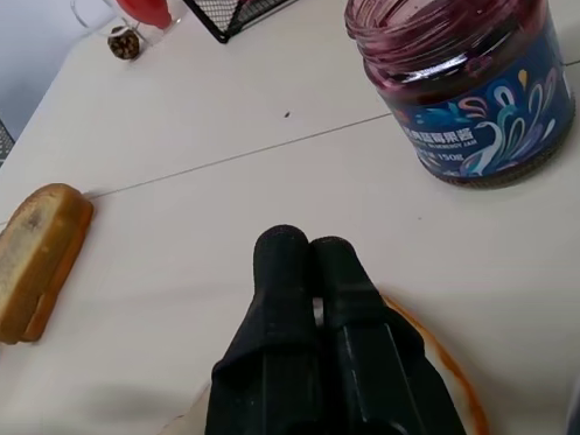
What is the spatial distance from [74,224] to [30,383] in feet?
0.414

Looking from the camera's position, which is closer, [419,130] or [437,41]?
[437,41]

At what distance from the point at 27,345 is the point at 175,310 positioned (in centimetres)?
16.3

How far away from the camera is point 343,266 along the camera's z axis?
0.273ft

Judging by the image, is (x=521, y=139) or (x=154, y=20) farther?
(x=154, y=20)

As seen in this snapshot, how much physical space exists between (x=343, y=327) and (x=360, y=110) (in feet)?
0.670

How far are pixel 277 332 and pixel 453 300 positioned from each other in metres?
0.123

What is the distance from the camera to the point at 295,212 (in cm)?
24.1

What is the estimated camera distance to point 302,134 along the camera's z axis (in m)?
0.273

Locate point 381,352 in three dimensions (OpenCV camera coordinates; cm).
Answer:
(1.3, 1.9, 6.4)

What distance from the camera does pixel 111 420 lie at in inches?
9.19

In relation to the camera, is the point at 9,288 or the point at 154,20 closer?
the point at 9,288

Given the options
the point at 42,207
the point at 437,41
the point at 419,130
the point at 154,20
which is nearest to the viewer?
the point at 437,41

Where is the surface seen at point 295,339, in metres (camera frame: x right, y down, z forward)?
(0.001, 0.017, 0.062)

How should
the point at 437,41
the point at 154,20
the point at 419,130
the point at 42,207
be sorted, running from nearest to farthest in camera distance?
the point at 437,41 < the point at 419,130 < the point at 42,207 < the point at 154,20

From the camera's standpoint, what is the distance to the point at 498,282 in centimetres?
16.3

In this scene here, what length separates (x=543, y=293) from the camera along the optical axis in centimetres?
15.3

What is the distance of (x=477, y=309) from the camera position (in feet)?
0.529

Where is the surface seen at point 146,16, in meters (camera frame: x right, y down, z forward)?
(-0.162, -0.226, 0.515)

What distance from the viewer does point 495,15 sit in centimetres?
13.4

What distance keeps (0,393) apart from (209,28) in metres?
0.337

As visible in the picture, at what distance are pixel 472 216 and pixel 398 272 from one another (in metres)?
0.036

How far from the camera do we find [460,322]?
16.1 cm
